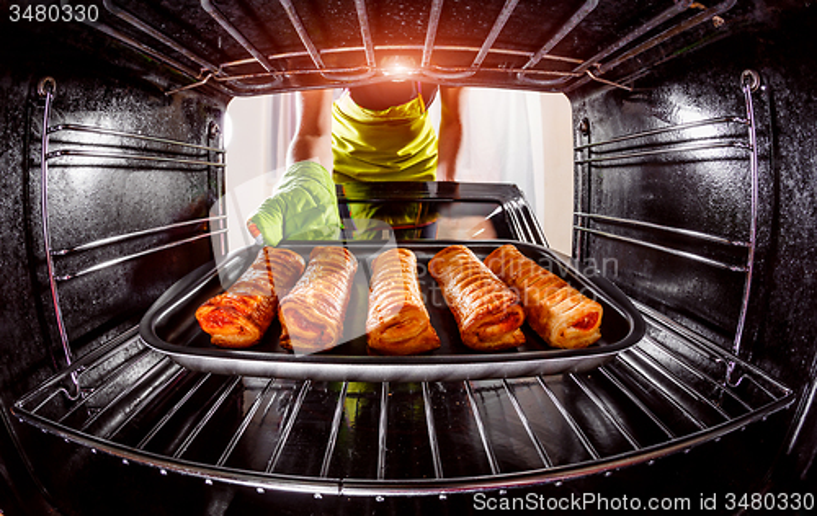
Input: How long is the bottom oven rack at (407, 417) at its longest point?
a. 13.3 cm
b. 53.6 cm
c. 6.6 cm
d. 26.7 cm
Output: b.
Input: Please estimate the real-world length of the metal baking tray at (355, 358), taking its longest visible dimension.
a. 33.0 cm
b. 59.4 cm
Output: a.
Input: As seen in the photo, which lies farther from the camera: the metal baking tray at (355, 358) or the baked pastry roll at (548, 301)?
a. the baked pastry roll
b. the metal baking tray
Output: a.
